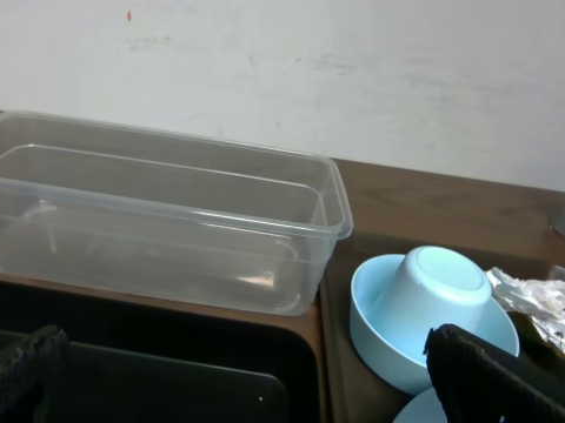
**Relative move from jaws to the bowl at (398, 368)? I need it in millimetres. Format: JSON Positive means right and up and forward.**
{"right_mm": 103, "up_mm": -137, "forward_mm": 115}

**How far should you strafe to line up with the black tray at (170, 366)? I need it in millimetres. Format: JSON Count right as positive.**
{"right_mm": -54}

**How much more must the gripper move forward for its fingers to be level with the black tray at (170, 366)? I need it in millimetres. Format: JSON**
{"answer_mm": 123}

